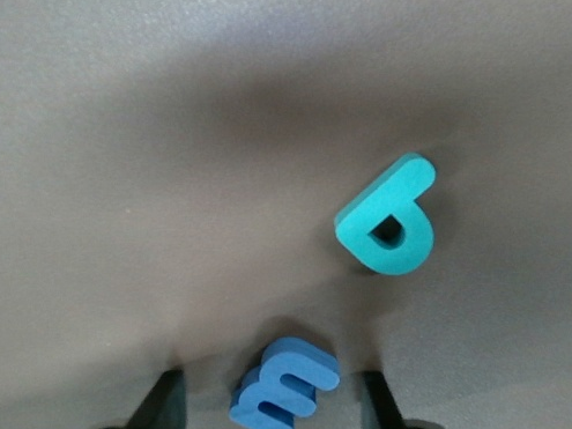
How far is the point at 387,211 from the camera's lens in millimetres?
117

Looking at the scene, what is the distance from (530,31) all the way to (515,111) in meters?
0.019

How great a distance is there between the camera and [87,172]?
12.6cm

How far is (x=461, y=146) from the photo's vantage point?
0.387 ft

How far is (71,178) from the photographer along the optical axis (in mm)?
127

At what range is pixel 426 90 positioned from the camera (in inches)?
4.46

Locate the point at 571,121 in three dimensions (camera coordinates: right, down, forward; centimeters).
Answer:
(7.4, -2.4, 11.4)

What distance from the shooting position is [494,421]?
0.496ft

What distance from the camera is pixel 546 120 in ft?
0.375

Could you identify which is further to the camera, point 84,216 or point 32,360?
point 32,360

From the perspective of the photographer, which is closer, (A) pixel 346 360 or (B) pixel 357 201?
(B) pixel 357 201

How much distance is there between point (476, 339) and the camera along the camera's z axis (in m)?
0.139

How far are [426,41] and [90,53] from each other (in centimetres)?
8.4

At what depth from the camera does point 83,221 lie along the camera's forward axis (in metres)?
0.132

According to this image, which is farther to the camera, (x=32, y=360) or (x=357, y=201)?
(x=32, y=360)

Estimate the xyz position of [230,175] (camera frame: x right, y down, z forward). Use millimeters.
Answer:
(-15, -11, 124)

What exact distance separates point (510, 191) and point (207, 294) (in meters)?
0.093

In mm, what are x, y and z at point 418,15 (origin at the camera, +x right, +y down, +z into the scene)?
(32, -48, 107)

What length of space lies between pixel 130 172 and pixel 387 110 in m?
0.072

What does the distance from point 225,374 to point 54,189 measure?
78mm

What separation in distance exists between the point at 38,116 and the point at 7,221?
34mm
